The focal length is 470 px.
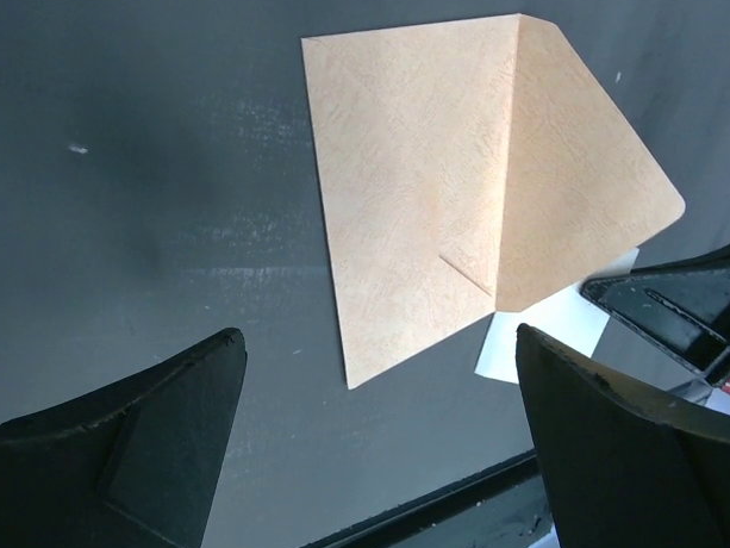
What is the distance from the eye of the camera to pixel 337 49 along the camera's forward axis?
0.170 m

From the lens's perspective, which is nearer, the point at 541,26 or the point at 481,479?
the point at 541,26

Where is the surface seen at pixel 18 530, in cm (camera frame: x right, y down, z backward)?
(-4.6, 3.4, -6.1)

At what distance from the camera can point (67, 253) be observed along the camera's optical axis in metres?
0.149

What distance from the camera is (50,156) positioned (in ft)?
0.447

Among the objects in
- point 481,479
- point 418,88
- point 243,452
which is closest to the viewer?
point 418,88

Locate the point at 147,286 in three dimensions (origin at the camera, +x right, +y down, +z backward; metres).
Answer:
(-0.078, 0.004, -0.167)

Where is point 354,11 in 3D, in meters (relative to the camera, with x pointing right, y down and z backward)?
(-0.004, -0.095, -0.168)

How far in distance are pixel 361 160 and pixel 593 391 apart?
0.134 m

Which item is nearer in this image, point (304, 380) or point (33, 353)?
point (33, 353)

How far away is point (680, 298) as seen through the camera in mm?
266

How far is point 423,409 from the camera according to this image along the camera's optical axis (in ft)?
0.961

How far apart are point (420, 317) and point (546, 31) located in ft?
0.501

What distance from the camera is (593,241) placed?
23.4 centimetres

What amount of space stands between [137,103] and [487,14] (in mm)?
149

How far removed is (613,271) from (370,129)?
0.634 feet

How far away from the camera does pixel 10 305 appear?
5.74 inches

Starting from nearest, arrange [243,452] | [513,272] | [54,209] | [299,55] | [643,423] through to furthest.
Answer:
[643,423]
[54,209]
[299,55]
[243,452]
[513,272]

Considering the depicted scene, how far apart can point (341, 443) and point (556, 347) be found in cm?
17.3

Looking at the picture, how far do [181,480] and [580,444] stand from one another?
0.088 metres

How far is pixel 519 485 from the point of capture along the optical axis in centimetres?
42.7

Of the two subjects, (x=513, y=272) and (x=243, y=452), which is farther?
(x=513, y=272)

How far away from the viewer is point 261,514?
0.248 meters
